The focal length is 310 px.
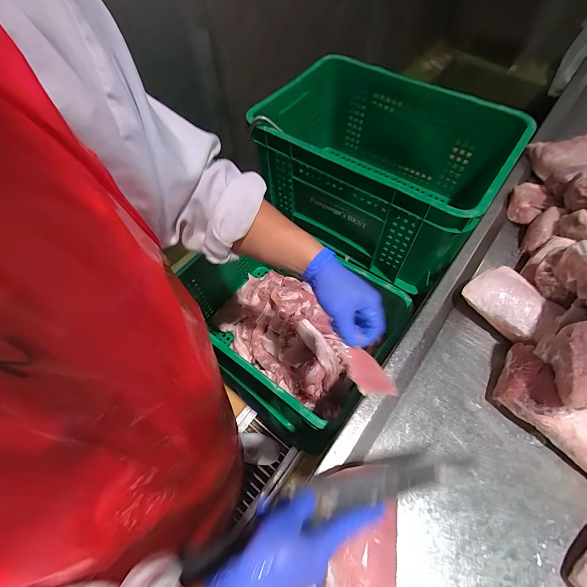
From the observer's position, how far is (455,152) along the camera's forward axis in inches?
30.28

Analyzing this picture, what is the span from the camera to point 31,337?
0.167 m

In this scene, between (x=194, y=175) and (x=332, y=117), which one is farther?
(x=332, y=117)

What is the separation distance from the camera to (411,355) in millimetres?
546

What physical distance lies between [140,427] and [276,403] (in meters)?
0.606

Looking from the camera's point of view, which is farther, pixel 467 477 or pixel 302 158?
pixel 302 158

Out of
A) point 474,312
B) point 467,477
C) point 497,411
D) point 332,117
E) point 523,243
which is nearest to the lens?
point 467,477

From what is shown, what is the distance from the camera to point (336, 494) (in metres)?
0.356

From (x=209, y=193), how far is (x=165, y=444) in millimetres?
288

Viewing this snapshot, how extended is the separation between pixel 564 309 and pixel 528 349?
93 millimetres

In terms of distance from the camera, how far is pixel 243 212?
394mm

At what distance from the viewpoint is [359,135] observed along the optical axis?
3.008ft

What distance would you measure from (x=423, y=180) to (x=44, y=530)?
0.988 m

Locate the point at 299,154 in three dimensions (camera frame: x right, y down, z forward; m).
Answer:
(0.011, -0.284, 0.633)

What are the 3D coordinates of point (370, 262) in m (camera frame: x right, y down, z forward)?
(0.184, -0.074, 0.738)

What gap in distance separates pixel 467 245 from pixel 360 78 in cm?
50.1

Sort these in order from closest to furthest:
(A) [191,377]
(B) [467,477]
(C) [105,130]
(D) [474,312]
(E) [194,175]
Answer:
1. (C) [105,130]
2. (A) [191,377]
3. (E) [194,175]
4. (B) [467,477]
5. (D) [474,312]

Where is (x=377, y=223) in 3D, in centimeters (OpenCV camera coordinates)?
(17.7, -14.7, 65.2)

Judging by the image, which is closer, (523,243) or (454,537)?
(454,537)

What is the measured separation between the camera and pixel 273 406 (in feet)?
2.739

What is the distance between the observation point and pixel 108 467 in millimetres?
228

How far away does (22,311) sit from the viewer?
162 mm

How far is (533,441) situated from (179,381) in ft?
1.828
